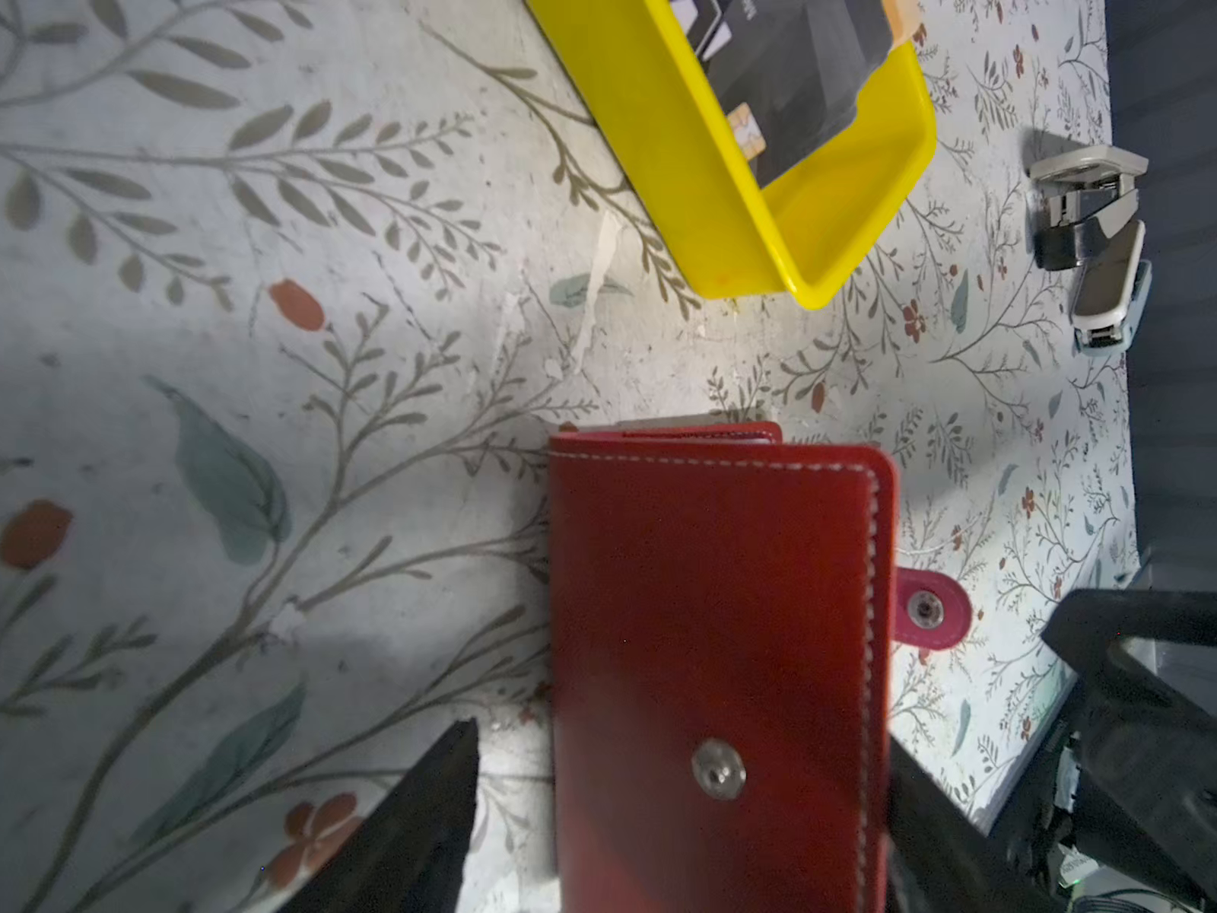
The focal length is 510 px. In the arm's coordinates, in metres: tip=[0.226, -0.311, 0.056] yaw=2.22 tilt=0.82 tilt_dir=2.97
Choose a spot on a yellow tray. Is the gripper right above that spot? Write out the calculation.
Yellow tray: pixel (830, 201)
Spot straight below the gripper: (659, 746)
Offset right in the image ~ 0.074 m
Offset up in the image ~ 0.126 m
Image right, in the arm's axes = (cos(yaw), sin(yaw)) = (cos(2.22), sin(2.22)) = (-0.605, 0.797)
Image up, in the arm's axes = (-sin(yaw), cos(yaw)) = (-0.797, -0.605)
Move = offset right * image right + offset up * image up = 0.074 * (-0.605, 0.797) + 0.126 * (-0.797, -0.605) = (-0.145, -0.017) m
Goal = tip + move = (0.226, -0.311) + (-0.145, -0.017) = (0.081, -0.328) m
Length of the move = sqrt((-0.145)**2 + (-0.017)**2) = 0.146 m
Lined up (within 0.02 m)? 0.146 >= 0.02, so no
